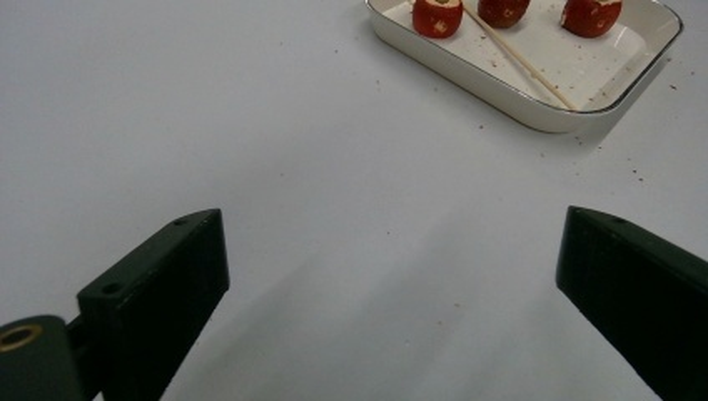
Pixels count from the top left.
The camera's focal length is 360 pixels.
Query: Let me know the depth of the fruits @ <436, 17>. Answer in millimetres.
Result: Estimated at 203 millimetres.
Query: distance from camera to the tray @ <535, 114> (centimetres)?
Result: 16.6 centimetres or so.
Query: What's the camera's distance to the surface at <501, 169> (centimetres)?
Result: Looks like 16.1 centimetres.
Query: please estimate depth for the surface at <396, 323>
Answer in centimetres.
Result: I'd say 12.0 centimetres.
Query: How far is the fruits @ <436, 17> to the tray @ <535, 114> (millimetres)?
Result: About 82 millimetres.
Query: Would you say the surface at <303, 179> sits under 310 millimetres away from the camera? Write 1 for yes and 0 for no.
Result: 1
